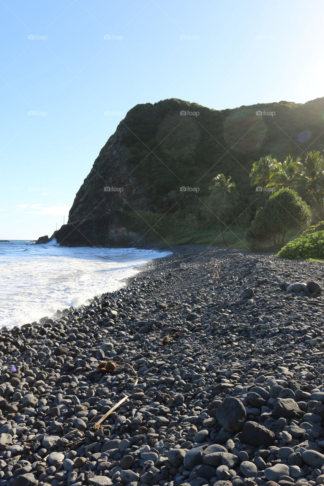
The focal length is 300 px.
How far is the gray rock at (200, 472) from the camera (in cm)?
265.0
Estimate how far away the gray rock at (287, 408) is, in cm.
312.5
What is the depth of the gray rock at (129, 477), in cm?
286.7
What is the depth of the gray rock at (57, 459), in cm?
336.3
